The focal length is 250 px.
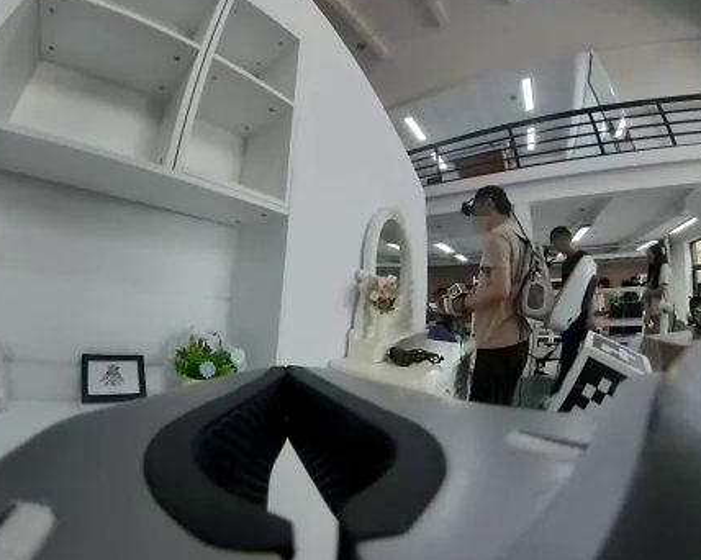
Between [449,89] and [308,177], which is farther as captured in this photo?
[449,89]

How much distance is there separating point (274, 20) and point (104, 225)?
76.9 cm

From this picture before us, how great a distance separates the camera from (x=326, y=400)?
0.088 meters

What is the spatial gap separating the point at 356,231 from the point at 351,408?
123.6 cm

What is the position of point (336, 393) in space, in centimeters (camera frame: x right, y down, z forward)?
(-0.4, 4.2, 8.9)

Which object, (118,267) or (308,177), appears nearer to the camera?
(118,267)

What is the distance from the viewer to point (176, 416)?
0.060m

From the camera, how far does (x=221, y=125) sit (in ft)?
1.955

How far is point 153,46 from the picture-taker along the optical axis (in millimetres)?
272

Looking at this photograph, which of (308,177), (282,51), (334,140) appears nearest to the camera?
(282,51)

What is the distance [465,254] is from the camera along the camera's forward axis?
692.8cm

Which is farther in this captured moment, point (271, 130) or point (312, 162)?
point (312, 162)

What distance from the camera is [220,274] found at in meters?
0.652

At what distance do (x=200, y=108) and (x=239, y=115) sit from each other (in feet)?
0.386

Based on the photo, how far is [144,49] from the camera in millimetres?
270

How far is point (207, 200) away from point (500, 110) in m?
6.512

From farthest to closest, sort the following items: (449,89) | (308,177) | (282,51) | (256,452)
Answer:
(449,89) → (308,177) → (282,51) → (256,452)

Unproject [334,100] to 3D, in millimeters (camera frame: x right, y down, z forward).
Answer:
(-40, -959, 1135)

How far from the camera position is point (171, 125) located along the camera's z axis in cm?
33.8

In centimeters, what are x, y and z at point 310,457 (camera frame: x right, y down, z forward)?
(-1.3, 7.7, 9.6)

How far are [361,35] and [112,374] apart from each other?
626.8 cm

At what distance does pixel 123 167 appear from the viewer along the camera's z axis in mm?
269

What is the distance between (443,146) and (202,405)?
5.486 m
